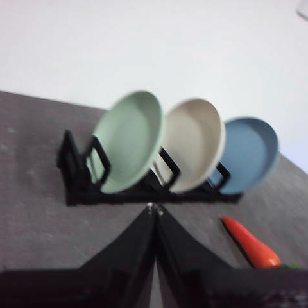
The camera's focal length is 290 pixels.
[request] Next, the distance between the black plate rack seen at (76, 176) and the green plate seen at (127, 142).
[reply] About 13.1 cm, straight-line.
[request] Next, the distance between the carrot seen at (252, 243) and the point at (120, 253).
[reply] About 50.6 cm, straight-line.
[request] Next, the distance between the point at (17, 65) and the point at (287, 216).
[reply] About 76.7 cm, straight-line.
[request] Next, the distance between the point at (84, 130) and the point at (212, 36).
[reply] About 49.6 cm, straight-line.
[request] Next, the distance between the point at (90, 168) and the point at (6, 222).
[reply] About 18.4 cm, straight-line.
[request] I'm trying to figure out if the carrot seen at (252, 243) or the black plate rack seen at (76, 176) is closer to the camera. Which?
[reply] The black plate rack, by the look of it.
